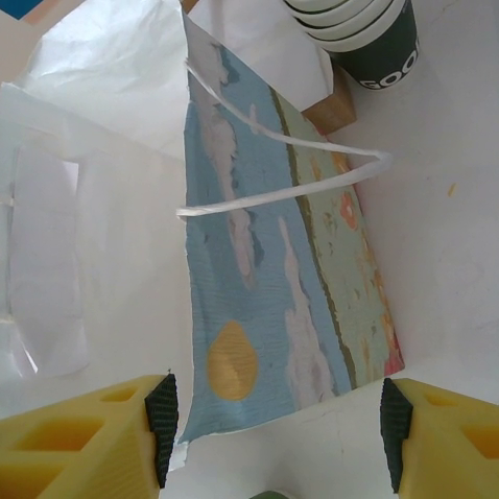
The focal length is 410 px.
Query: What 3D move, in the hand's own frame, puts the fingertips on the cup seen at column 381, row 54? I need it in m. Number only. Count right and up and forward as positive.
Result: (0.083, 0.064, 0.295)
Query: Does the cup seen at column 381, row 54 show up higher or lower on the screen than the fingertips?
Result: Higher
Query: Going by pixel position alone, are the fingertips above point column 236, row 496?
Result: Yes
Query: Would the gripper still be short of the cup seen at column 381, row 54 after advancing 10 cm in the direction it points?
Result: Yes
